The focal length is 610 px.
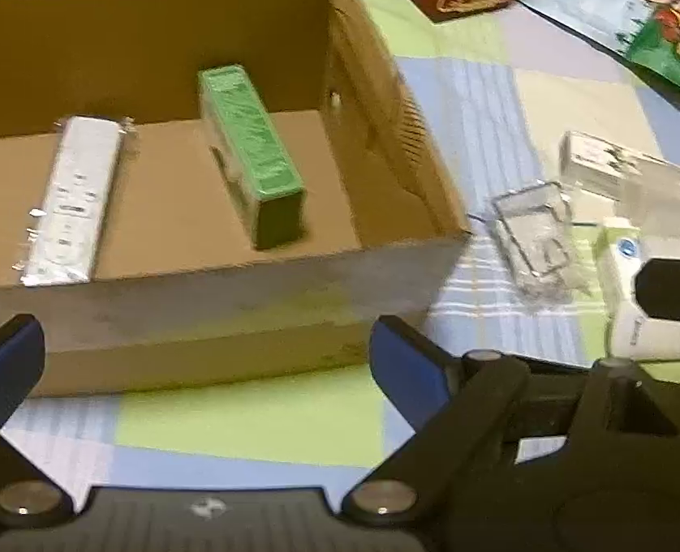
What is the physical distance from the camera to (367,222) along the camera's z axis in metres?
0.378

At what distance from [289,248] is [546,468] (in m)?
0.329

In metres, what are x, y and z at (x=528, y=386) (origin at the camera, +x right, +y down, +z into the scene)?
(0.032, 0.019, 0.098)

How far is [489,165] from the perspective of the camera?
45.7cm

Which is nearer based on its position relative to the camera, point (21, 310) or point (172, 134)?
point (21, 310)

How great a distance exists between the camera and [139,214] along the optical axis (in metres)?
0.384

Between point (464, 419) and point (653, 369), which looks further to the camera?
point (653, 369)

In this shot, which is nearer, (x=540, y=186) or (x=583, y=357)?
(x=583, y=357)

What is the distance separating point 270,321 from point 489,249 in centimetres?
19.8

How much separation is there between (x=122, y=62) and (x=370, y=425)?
282 millimetres

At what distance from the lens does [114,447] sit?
0.304 meters

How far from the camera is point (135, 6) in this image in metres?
0.333

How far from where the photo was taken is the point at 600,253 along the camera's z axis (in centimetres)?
42.1

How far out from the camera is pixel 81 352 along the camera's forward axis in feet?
0.865

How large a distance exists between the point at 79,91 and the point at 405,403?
35.3 centimetres

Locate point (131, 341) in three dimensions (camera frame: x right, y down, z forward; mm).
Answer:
(-93, 32, 264)

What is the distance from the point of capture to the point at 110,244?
36.9 cm
